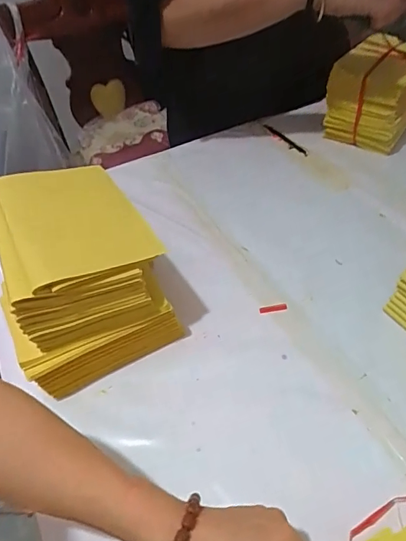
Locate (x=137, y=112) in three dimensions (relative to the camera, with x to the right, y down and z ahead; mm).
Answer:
(-199, -477, 1354)

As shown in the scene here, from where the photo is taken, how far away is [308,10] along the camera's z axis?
0.605m

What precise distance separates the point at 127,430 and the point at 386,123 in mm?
591

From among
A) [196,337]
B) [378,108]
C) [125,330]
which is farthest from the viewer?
[378,108]

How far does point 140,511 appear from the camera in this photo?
28.5 cm

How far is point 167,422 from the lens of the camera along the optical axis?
454mm

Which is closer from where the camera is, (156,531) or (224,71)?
(156,531)

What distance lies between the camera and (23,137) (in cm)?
124.4

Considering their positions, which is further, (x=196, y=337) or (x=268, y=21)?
(x=268, y=21)

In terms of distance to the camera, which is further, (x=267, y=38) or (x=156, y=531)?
(x=267, y=38)

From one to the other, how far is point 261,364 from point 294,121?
54.9cm

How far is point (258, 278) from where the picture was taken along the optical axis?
573 millimetres

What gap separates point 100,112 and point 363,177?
3.273 ft

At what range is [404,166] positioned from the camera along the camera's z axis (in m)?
0.714

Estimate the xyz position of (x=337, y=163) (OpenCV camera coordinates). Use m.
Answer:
(0.227, -0.180, 0.745)

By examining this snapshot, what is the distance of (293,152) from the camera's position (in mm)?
775

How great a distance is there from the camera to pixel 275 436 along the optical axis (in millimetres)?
442

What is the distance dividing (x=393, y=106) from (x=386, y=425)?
0.486 metres

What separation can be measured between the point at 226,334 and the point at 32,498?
0.895 ft

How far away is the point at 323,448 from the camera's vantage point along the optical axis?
42.9 centimetres

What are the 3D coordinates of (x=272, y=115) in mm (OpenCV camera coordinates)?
(134, -300, 858)

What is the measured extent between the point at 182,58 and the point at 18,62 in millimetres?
723

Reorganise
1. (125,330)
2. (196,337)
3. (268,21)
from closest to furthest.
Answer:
(125,330), (196,337), (268,21)
